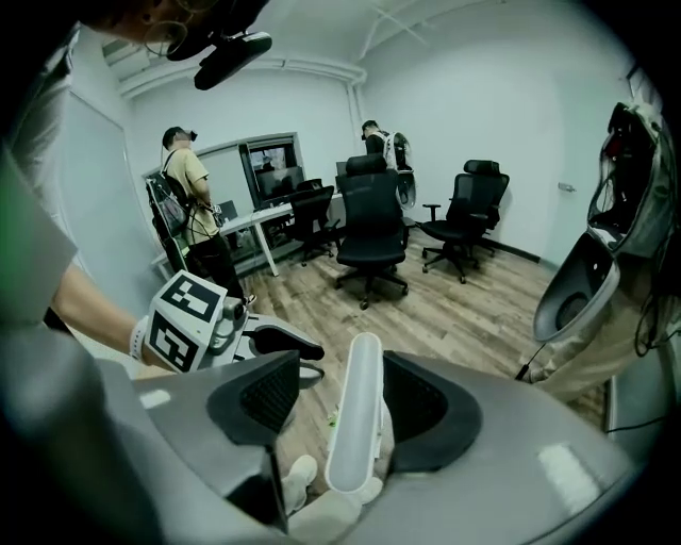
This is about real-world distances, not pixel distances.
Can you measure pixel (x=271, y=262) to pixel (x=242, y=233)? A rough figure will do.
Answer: 1.2 m
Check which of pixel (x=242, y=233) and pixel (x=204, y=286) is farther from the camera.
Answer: pixel (x=242, y=233)
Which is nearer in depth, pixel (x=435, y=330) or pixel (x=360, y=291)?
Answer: pixel (x=435, y=330)
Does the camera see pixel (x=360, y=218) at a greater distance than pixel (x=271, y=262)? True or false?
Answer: false
